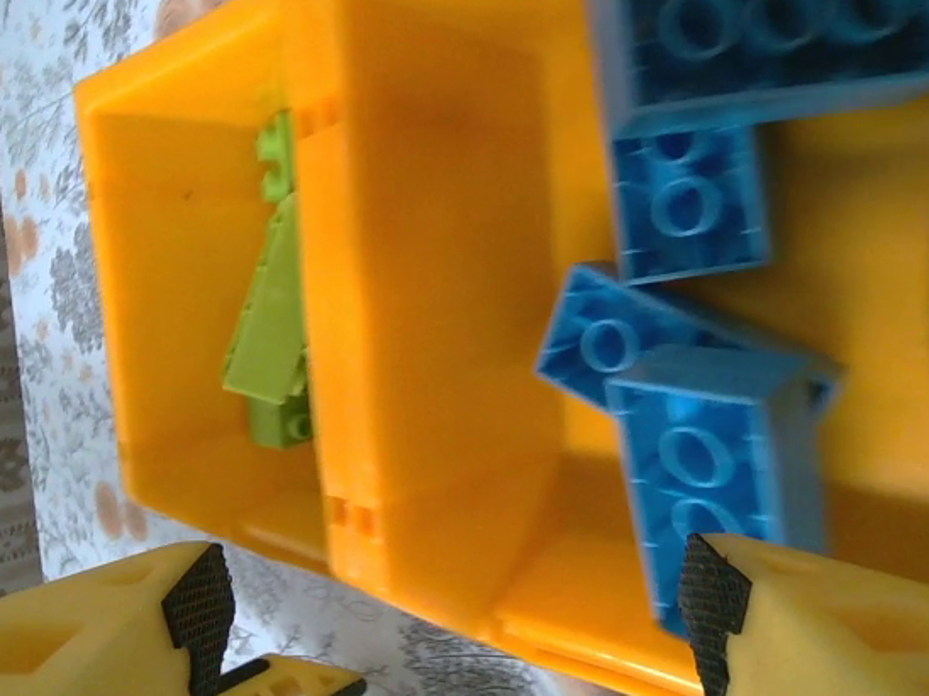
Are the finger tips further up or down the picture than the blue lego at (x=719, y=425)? The finger tips are further down in the picture.
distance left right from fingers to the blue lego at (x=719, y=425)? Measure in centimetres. Around 4.8 cm right.
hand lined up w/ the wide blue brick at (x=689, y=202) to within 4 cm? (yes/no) No
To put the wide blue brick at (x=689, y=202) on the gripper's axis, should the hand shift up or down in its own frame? It's up in the gripper's frame.
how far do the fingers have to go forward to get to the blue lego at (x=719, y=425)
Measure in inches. Around 1.2 in forward.
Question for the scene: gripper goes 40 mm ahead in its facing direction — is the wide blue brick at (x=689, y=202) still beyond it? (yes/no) Yes
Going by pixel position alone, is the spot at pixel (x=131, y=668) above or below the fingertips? The spot at pixel (x=131, y=668) appears below the fingertips in the photo.
